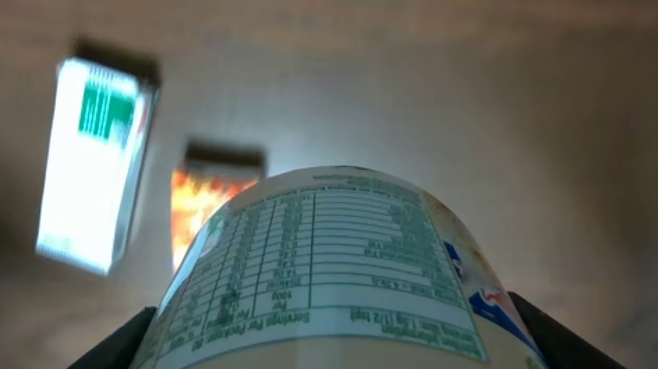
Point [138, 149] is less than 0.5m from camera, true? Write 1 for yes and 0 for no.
1
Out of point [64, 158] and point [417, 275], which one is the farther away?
point [64, 158]
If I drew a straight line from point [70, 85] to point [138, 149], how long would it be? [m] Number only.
0.052
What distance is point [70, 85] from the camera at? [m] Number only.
0.254
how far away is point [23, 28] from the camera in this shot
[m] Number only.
0.263
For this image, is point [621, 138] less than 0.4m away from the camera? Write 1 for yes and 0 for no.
1
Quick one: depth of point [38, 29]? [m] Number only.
0.263
